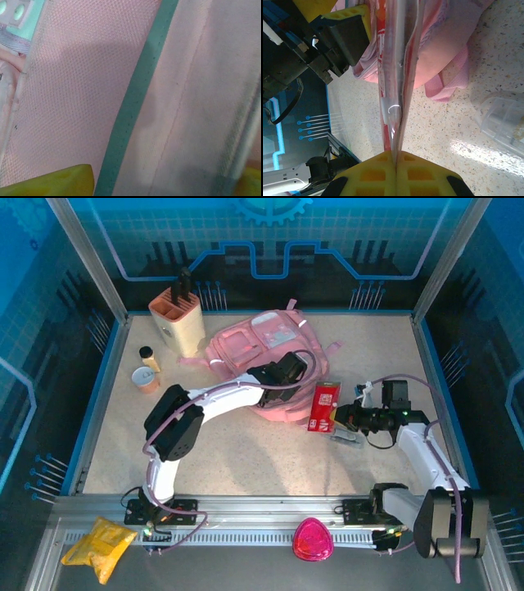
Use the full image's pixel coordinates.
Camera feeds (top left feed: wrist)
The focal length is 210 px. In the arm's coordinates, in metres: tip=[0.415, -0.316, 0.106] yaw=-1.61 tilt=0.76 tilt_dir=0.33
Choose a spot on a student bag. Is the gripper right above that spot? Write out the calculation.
Student bag: pixel (82, 89)
Going straight down, the gripper lands at: (161, 175)
Offset right in the picture ≈ -0.052 m
Offset up in the picture ≈ 0.047 m
Picture right, in the arm's axes = (cos(yaw), sin(yaw)) = (cos(-1.61), sin(-1.61)) = (-0.039, -0.999)
Picture up, in the arm's axes = (-sin(yaw), cos(yaw)) = (0.999, -0.039)
Move = offset right · picture right + offset up · picture up = -0.052 · (-0.039, -0.999) + 0.047 · (0.999, -0.039) = (0.049, 0.050) m
Goal = tip + move = (0.415, -0.316) + (0.049, 0.050) = (0.464, -0.266) m
Distance to move = √(0.049² + 0.050²) = 0.070 m
Lined up (within 0.02 m)? 0.070 ≥ 0.02, so no
